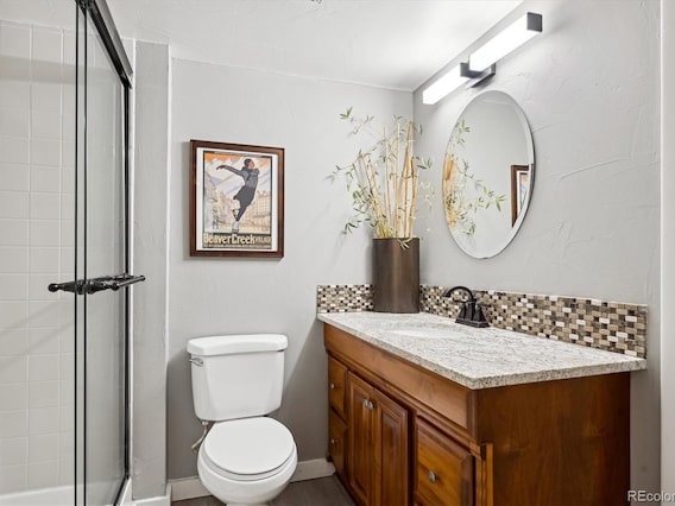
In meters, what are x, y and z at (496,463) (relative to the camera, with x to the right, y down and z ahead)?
(0.41, 0.55, 1.13)

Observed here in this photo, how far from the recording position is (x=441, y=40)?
2.07 metres

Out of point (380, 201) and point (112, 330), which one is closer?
point (112, 330)

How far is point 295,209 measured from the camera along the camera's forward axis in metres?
2.40

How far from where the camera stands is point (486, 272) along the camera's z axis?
1.97 metres

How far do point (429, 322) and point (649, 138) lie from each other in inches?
45.4

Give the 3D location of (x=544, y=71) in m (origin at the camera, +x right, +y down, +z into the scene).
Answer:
(0.78, -0.69, 1.65)

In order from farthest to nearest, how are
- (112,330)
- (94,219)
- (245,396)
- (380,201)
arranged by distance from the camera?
(380,201), (245,396), (112,330), (94,219)

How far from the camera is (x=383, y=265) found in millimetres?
2376

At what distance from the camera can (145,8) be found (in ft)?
5.88

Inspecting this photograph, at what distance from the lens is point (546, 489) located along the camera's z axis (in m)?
1.18

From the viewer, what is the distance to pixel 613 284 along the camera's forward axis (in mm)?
1381

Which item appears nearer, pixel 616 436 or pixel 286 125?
pixel 616 436

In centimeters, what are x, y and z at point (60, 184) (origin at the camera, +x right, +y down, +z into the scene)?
(-78, -19, 117)

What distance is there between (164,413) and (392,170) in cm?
181

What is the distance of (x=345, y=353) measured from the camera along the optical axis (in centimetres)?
208

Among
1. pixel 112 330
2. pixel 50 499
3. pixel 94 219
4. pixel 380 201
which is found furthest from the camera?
pixel 380 201

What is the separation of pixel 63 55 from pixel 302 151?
1.35m

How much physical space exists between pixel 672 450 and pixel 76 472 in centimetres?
172

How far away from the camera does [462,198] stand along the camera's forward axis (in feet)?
7.03

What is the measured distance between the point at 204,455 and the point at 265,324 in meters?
0.77

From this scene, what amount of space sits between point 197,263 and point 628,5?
2.02 m

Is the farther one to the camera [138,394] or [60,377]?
[138,394]
